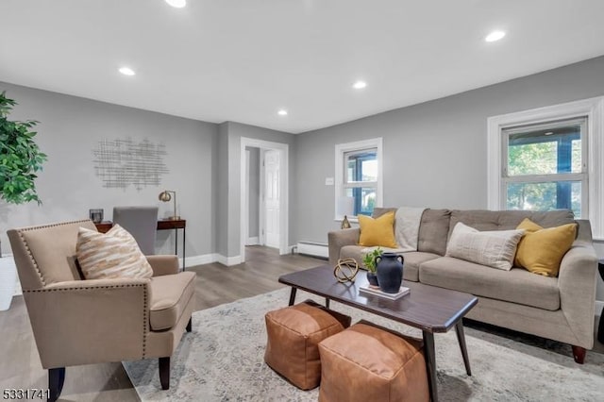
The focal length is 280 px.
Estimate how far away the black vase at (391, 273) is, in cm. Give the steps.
Edges: (389, 252), (389, 293)
Actual span ~ 24.2 cm
Apparent span = 293 - 252 = 41 px
Depth = focal length * actual span / apparent span = 280 * 24.2 / 41 = 165.3 cm
